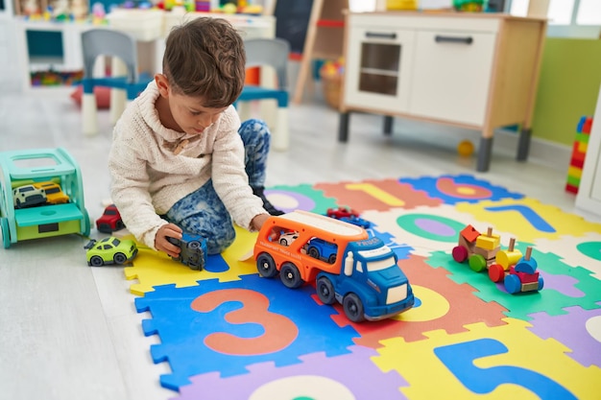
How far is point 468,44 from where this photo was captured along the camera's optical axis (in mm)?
2080

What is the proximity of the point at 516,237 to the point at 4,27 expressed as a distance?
166 inches

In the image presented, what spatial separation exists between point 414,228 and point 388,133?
1.44 metres

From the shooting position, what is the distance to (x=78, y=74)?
3717 millimetres

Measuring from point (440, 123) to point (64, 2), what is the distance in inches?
116

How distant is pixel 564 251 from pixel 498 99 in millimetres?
910

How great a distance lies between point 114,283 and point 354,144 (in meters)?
1.66

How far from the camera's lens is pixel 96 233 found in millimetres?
1321

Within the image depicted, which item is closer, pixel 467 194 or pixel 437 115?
pixel 467 194

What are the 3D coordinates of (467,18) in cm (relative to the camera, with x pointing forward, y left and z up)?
(206, -63, 68)

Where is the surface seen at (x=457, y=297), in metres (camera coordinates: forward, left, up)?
(1.08, -0.31, -0.19)

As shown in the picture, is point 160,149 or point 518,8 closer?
point 160,149

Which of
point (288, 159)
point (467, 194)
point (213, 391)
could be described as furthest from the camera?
point (288, 159)

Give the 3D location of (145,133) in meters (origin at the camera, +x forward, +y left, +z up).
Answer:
(1.10, 0.31, 0.13)

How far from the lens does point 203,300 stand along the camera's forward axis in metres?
1.01

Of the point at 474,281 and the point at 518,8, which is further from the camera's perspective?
the point at 518,8

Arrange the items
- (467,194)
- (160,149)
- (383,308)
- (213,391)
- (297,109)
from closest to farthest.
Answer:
(213,391) → (383,308) → (160,149) → (467,194) → (297,109)

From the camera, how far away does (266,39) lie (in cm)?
222

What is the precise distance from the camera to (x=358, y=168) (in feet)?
6.88

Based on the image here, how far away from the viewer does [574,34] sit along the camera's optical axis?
227 cm

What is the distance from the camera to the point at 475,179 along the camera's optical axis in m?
2.01

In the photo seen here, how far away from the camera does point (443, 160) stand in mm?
2311

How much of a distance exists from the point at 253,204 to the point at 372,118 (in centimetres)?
226
